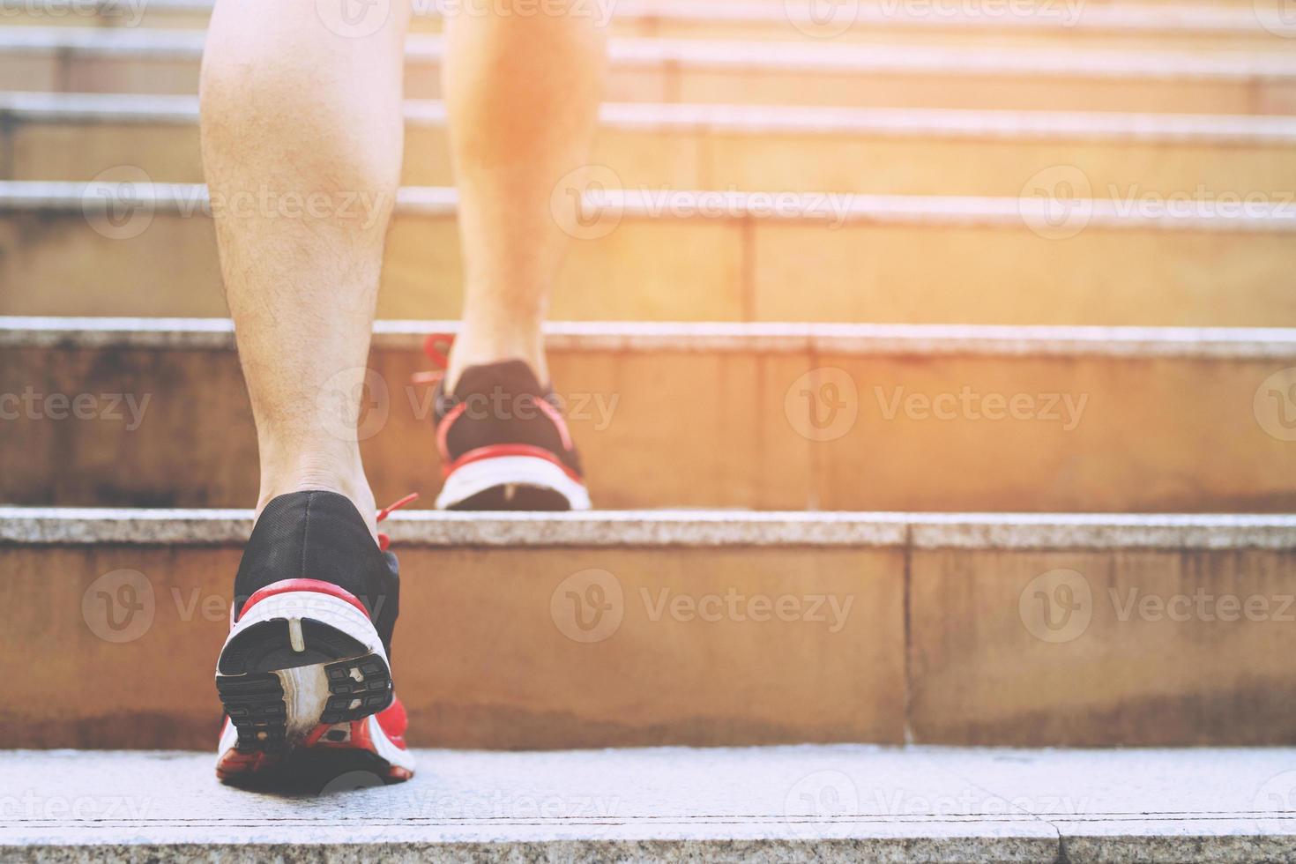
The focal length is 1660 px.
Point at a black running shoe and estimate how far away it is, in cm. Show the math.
Position in the image: (313, 646)
Opposite edges: (308, 766), (317, 491)
Size in pixels = sqrt((317 - 308)**2 + (766 - 491)**2) = 275 px
Actual size ~ 13.6 cm
Distance = focal length * actual size / size in pixels = 1660 * 13.6 / 275 = 82.1 cm
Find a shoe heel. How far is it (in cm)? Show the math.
Position in the image: (300, 667)
Opposite edges: (220, 701), (376, 634)
Size in pixels = sqrt((376 - 220)**2 + (701 - 634)**2) = 170 px
Actual size ~ 8.3 cm
Distance = focal length * actual size / size in pixels = 1660 * 8.3 / 170 = 81.0 cm
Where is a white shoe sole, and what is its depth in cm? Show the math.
Position in the image: (510, 477)
Opposite edges: (446, 480), (584, 486)
Size in pixels = sqrt((584 - 446)**2 + (486 - 480)**2) = 138 px
Actual size ~ 9.1 cm
Distance = focal length * actual size / size in pixels = 1660 * 9.1 / 138 = 109.5 cm
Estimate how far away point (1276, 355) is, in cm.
129.7
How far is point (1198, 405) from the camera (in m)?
1.301
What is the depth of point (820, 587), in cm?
107.7
